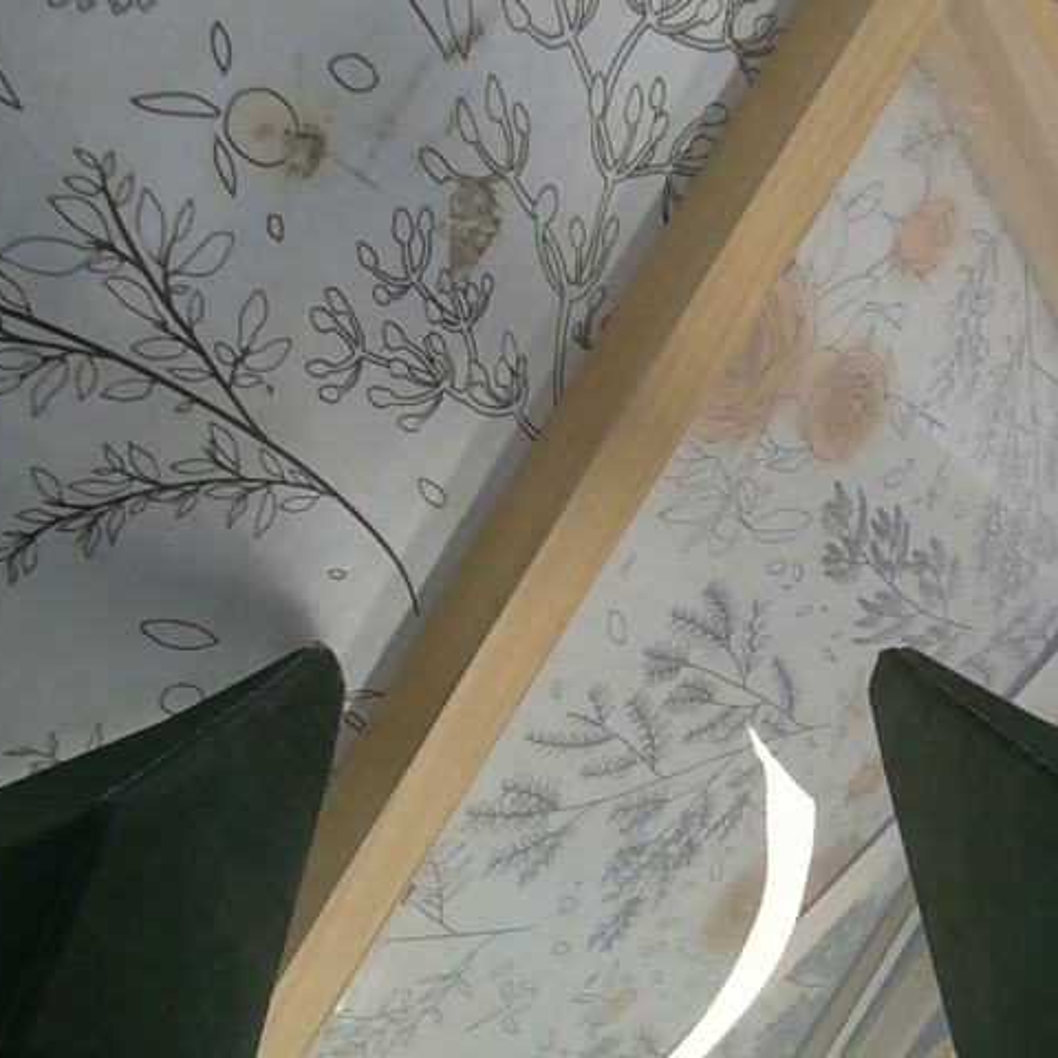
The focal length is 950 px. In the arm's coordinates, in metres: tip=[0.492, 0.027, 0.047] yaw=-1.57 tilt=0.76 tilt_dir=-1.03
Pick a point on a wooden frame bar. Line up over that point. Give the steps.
Wooden frame bar: at (992, 49)
Going straight down, the gripper lands at: (526, 596)
Gap right in the picture ≈ 0.116 m
Gap up in the picture ≈ 0.084 m
Picture right, in the arm's axes = (cos(yaw), sin(yaw)) = (cos(-1.57), sin(-1.57)) = (0.001, -1.000)
Picture up, in the arm's axes = (-sin(yaw), cos(yaw)) = (1.000, 0.001)
Move = gap right × picture right + gap up × picture up = 0.116 × (0.001, -1.000) + 0.084 × (1.000, 0.001) = (0.084, -0.116) m
Goal = tip + move = (0.492, 0.027) + (0.084, -0.116) = (0.576, -0.089) m
Distance to move = √(0.084² + (-0.116)²) = 0.143 m
Already lined up (within 0.02 m)? 0.143 ≥ 0.02, so no
